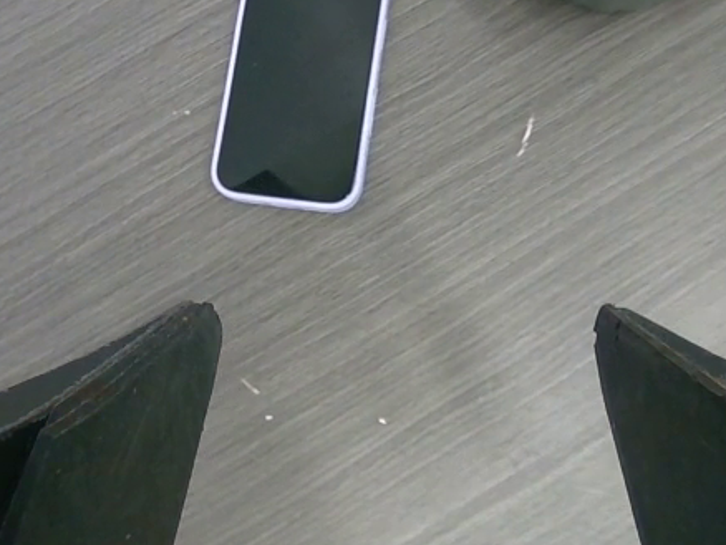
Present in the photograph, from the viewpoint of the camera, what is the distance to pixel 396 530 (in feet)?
1.036

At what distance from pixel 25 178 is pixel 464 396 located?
0.250 m

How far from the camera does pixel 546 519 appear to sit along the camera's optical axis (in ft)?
1.016

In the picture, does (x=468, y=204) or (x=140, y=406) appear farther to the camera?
(x=468, y=204)

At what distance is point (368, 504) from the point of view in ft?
1.044

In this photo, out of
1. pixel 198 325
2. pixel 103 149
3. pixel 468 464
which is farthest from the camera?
pixel 103 149

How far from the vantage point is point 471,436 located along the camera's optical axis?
1.036 feet

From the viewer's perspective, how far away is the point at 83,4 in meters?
0.352

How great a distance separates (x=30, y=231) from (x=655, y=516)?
32.6cm

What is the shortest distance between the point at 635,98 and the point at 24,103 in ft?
1.047

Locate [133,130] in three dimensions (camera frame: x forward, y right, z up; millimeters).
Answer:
(344, -118, 74)

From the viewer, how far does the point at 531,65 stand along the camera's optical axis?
328 mm

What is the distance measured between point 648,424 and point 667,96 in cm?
26.0

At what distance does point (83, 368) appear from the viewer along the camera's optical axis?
107mm

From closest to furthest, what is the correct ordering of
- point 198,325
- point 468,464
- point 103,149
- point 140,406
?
point 140,406
point 198,325
point 468,464
point 103,149

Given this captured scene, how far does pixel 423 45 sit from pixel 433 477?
218mm

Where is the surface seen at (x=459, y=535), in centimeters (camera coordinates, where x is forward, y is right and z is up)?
(31.3, 4.7, -12.6)

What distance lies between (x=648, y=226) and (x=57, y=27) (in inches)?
12.85

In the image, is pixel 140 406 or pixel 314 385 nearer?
pixel 140 406

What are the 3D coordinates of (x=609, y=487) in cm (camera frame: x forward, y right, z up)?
(30.8, 11.9, -10.4)

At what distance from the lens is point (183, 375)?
13.1 centimetres

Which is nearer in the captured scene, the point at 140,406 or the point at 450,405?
the point at 140,406

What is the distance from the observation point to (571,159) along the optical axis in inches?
12.67
